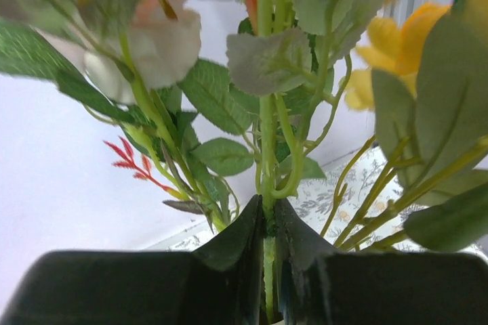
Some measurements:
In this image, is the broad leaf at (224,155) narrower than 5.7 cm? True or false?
true
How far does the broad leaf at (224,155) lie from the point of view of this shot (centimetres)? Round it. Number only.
16
